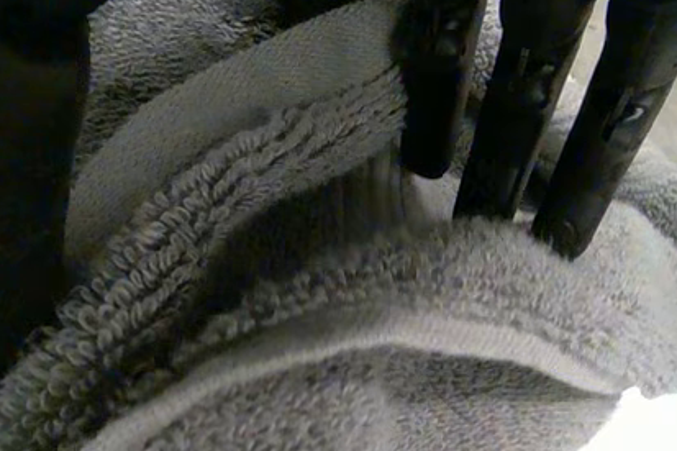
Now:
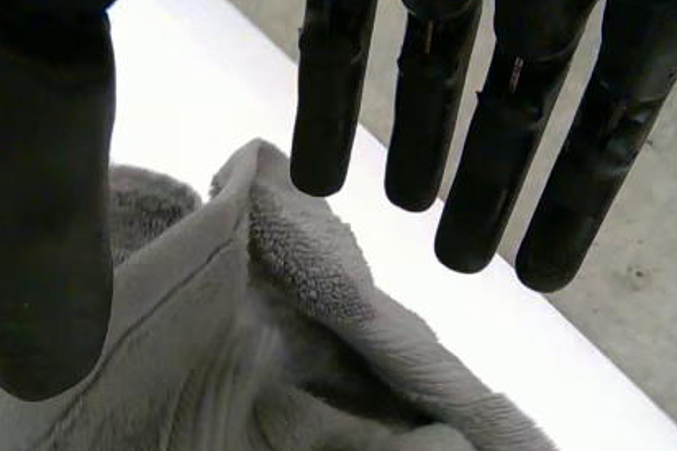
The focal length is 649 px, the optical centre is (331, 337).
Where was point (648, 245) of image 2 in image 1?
out of view
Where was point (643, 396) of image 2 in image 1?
out of view
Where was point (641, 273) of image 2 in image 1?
out of view
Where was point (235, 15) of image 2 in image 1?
out of view
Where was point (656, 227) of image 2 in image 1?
out of view
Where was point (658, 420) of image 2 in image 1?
out of view
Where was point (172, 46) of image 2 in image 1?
out of view
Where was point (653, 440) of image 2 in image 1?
out of view
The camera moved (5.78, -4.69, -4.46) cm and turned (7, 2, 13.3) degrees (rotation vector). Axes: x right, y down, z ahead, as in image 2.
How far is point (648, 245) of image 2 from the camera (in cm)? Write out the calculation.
In image 1: out of view, so can't triangulate
Depth by eye ≈ 58.9 cm
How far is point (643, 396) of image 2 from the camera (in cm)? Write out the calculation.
In image 1: out of view, so can't triangulate
Depth by eye ≈ 61.2 cm
